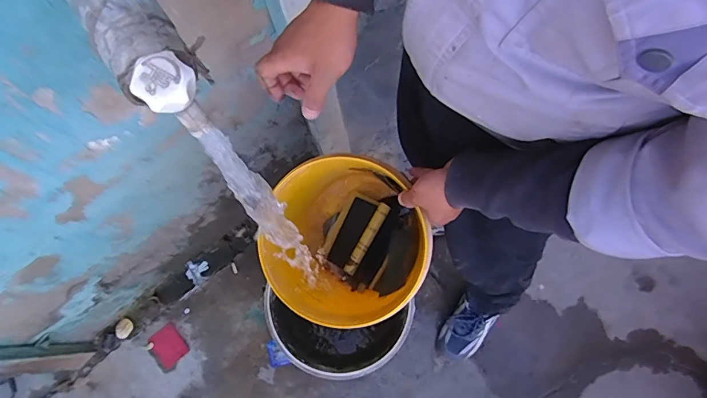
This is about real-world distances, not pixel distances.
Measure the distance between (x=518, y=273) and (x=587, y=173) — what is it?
1.745ft

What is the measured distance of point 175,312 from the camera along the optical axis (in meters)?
1.20

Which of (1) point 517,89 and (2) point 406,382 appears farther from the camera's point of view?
(2) point 406,382

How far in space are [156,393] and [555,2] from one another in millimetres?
1283

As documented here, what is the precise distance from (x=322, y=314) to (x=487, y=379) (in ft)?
2.40

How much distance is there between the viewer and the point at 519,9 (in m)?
0.27

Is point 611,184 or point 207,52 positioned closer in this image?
point 611,184

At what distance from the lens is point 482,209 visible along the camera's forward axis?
0.48m

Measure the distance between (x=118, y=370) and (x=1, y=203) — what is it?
0.72 m

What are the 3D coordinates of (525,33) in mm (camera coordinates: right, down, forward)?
(115, -110, 287)

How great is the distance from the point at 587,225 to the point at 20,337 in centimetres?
112.6

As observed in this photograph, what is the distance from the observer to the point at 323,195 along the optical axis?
0.88 m

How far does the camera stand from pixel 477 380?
1176mm

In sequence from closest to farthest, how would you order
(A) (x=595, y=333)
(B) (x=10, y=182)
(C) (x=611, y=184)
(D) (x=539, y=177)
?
1. (C) (x=611, y=184)
2. (D) (x=539, y=177)
3. (B) (x=10, y=182)
4. (A) (x=595, y=333)

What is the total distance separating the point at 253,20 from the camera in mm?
680

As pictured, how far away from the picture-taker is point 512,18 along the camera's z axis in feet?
0.92

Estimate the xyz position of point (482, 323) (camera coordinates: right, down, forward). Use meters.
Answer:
(0.345, 0.334, 1.150)

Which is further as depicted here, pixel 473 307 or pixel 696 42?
pixel 473 307

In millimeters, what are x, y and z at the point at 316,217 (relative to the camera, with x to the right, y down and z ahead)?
(-76, 38, 885)

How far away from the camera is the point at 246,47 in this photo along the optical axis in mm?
713

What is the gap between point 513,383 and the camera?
3.832ft

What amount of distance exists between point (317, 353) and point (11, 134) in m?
0.76

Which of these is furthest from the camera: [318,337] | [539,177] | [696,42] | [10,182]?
[318,337]
